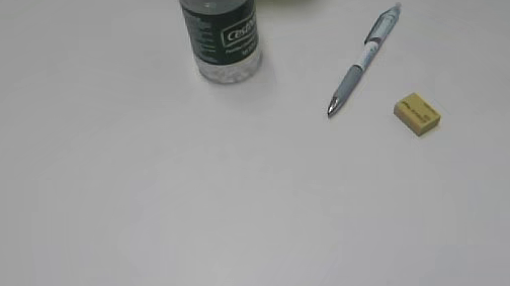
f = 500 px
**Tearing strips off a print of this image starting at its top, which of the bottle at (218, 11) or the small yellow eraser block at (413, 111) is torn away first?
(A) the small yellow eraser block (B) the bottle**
(B) the bottle

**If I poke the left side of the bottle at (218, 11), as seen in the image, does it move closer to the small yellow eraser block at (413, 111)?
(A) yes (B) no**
(A) yes

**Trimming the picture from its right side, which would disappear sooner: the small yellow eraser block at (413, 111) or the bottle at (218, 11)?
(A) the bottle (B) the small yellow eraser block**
(B) the small yellow eraser block

